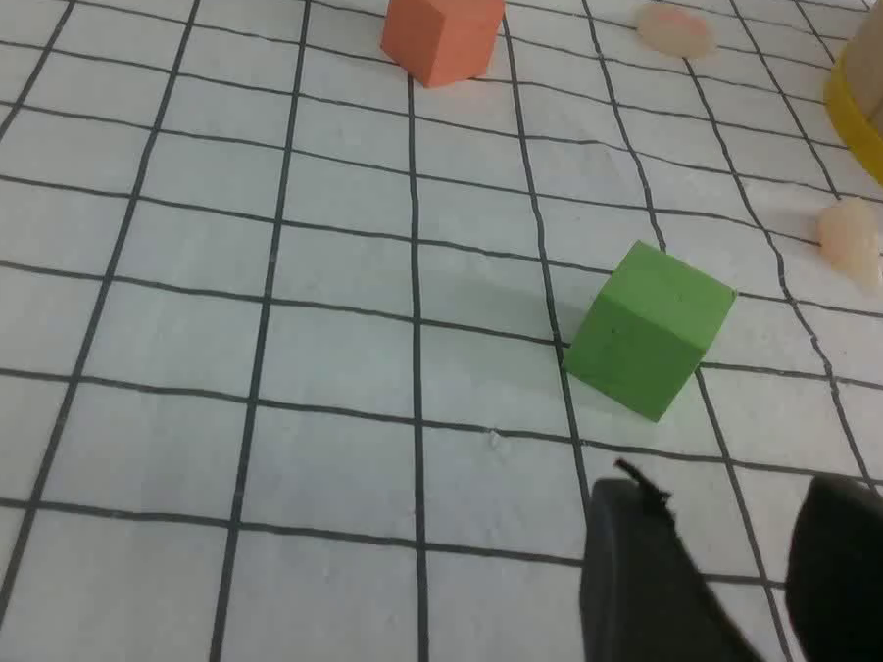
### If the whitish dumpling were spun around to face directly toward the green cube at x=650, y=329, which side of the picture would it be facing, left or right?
left

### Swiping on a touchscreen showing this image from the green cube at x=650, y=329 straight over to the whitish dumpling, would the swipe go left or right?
right

